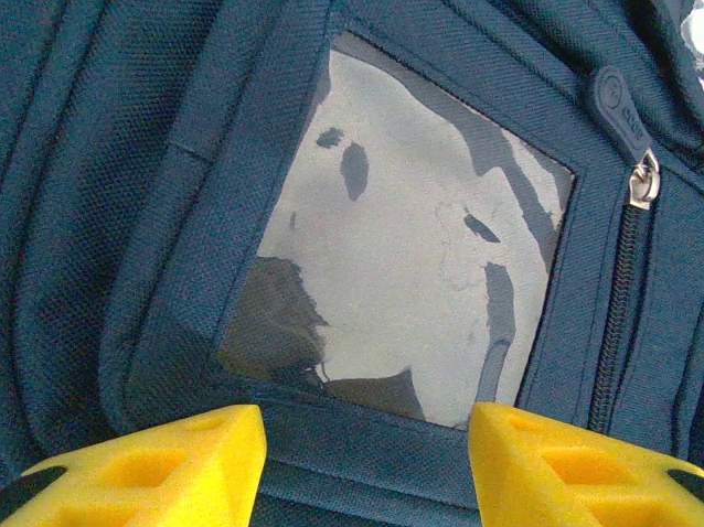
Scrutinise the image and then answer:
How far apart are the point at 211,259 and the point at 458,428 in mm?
85

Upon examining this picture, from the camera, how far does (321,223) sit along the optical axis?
0.108m

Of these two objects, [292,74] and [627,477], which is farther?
[292,74]

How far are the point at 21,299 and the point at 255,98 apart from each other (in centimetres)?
6.2

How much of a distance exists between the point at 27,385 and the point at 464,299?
0.350 feet

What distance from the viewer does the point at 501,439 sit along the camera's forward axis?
0.238ft

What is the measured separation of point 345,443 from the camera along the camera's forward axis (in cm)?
10.8

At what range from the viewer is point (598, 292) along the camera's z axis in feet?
0.492

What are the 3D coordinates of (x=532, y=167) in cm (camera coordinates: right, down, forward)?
(5.7, -3.1, 13.6)

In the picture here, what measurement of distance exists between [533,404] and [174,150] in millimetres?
129

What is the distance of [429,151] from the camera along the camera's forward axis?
120mm

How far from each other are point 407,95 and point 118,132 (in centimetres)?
7.1

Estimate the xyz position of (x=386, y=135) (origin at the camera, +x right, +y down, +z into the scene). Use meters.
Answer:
(0.009, -0.034, 0.114)

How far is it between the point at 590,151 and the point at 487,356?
0.079 metres

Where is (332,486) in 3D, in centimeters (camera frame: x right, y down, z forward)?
(-0.5, 5.4, 10.5)

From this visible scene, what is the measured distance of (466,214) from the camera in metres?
0.127

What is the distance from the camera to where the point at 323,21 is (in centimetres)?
10.1

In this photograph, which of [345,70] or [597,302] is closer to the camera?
[345,70]

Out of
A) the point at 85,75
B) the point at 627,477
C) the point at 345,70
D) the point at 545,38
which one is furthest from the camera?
the point at 545,38

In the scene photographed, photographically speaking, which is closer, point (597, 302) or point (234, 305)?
point (234, 305)

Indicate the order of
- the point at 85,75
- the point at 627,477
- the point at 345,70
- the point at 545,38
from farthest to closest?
the point at 545,38
the point at 345,70
the point at 85,75
the point at 627,477

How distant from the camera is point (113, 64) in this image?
8.7cm

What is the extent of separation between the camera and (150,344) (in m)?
0.087
